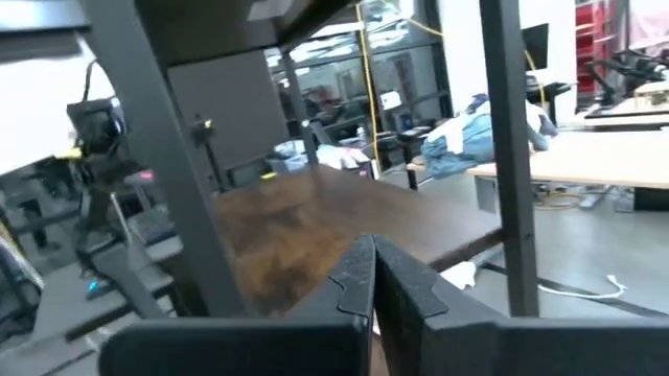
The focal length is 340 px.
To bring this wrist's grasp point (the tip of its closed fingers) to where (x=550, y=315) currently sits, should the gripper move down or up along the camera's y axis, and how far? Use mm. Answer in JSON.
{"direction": "down", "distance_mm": 653}

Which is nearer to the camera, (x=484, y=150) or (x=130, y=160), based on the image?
(x=130, y=160)

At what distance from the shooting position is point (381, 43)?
4581 mm

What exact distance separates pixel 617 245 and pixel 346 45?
349.8 cm

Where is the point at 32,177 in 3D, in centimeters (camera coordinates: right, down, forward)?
(-253.8, -10.5, 275.5)

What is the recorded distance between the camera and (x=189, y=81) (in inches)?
125.80

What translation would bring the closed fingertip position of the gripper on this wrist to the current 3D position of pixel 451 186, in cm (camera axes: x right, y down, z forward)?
(122.8, -5.7, 369.8)

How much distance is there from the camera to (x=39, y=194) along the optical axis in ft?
9.051

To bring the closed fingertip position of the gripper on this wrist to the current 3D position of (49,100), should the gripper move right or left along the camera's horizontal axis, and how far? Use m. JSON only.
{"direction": "left", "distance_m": 2.242}

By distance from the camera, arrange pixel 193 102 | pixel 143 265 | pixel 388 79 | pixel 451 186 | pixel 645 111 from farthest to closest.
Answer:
pixel 388 79 > pixel 451 186 > pixel 193 102 > pixel 645 111 > pixel 143 265

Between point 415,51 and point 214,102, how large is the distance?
118.77 inches

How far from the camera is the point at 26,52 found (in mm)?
2449

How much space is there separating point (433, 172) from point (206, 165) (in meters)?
1.218

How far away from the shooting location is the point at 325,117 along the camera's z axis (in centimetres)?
416.7

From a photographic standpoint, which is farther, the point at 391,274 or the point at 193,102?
the point at 193,102

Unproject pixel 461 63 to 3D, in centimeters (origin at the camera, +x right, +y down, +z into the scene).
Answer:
(173.1, -182.2, 484.0)

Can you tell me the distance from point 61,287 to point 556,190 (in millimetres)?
3504

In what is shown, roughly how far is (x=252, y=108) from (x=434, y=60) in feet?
9.737

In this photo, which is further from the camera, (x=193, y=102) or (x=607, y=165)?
(x=193, y=102)

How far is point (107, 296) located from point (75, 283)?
0.243 metres

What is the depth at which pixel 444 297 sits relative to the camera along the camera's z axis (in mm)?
65

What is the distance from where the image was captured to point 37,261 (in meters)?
2.693

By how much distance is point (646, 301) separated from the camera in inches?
67.74

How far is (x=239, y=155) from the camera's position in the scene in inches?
137.13

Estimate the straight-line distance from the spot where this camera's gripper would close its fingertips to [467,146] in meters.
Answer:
1.862

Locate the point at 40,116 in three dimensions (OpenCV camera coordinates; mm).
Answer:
(-2276, -555, 2530)

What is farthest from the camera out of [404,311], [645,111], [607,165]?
[645,111]
